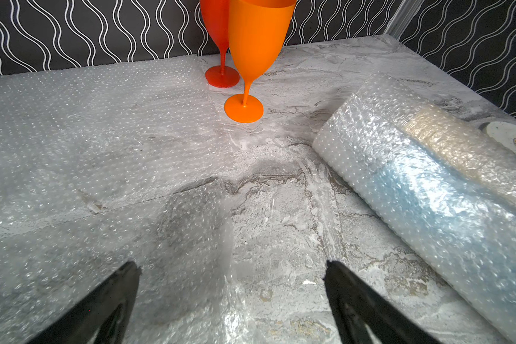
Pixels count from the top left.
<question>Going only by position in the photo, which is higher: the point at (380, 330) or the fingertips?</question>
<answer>The fingertips.</answer>
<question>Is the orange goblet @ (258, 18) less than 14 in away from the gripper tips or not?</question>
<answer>Yes.</answer>
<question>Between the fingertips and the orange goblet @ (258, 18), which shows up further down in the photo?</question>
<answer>The fingertips.</answer>
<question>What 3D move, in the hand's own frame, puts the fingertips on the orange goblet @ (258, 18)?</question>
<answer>1.1 in right, 5.1 in up, 8.4 in forward.</answer>
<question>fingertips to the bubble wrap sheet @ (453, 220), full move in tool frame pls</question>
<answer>9.0 in right, 2.0 in down, 3.8 in forward.</answer>
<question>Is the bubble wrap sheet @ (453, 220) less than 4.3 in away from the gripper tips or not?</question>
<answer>No.</answer>
